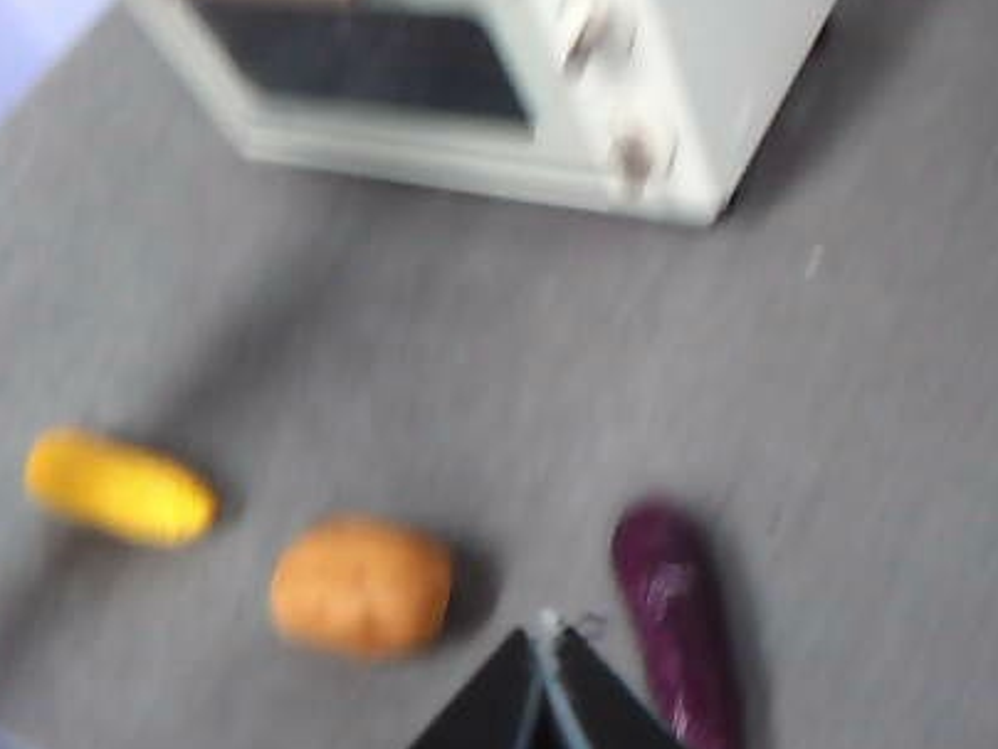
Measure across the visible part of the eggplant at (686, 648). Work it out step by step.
Real span ≈ 3.8 cm
Edges: (644, 661), (729, 635)
Span in pixels = √((729 - 644)² + (661 - 635)²) = 89 px
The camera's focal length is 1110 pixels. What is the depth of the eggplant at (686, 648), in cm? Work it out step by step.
Distance = focal length · real span / span in pixels = 1110 · 3.8 / 89 = 47.4 cm
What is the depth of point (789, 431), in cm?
53.7
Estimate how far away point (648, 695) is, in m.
0.49
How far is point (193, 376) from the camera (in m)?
0.70
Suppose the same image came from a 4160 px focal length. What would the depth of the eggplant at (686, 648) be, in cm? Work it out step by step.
Distance = focal length · real span / span in pixels = 4160 · 3.8 / 89 = 177.6 cm
